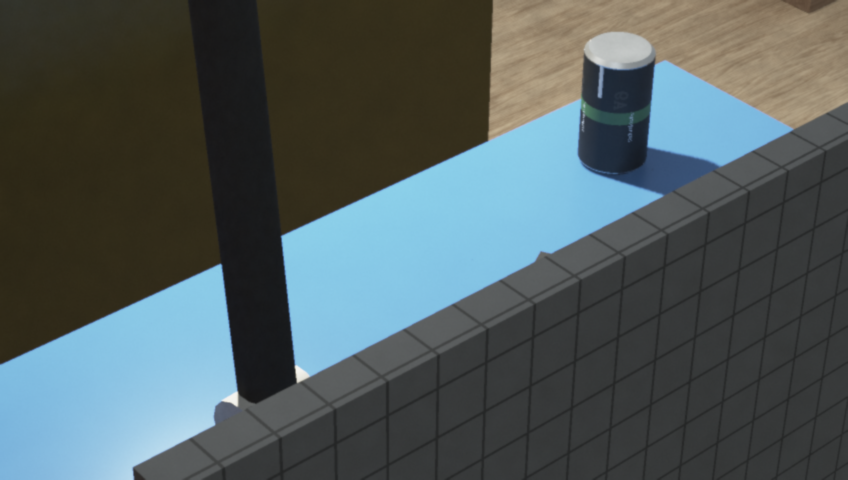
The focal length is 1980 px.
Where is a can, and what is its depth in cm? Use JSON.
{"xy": [616, 102], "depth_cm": 181.9}
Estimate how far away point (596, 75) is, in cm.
181.2
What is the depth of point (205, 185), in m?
2.08
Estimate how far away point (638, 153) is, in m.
1.86
